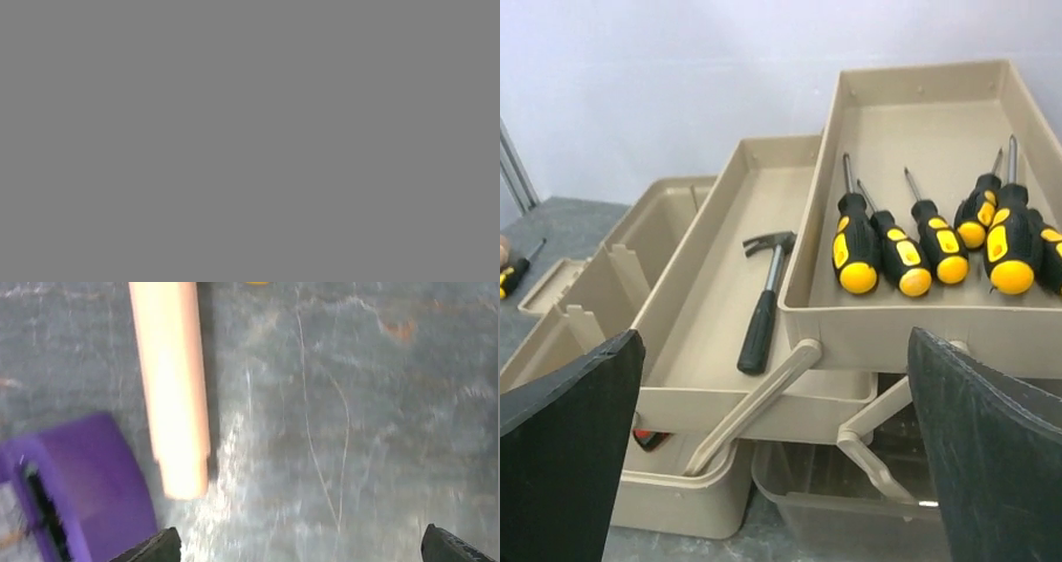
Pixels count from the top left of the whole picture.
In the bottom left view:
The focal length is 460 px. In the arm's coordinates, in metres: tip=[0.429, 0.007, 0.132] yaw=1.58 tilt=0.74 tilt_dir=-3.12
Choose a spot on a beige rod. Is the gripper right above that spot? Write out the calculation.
Beige rod: at (166, 356)
Where the gripper would land: (305, 487)
Gap right in the picture ≈ -0.068 m
Gap up in the picture ≈ 0.070 m
Picture right, in the arm's axes = (cos(yaw), sin(yaw)) = (cos(1.58), sin(1.58)) = (-0.009, 1.000)
Picture up, in the arm's axes = (-sin(yaw), cos(yaw)) = (-1.000, -0.009)
Move = gap right × picture right + gap up × picture up = -0.068 × (-0.009, 1.000) + 0.070 × (-1.000, -0.009) = (-0.069, -0.069) m
Target = tip + move = (0.429, 0.007) + (-0.069, -0.069) = (0.360, -0.062) m
Length of the move = √((-0.069)² + (-0.069)²) = 0.098 m
Lined up (within 0.02 m)? 0.098 ≥ 0.02, so no
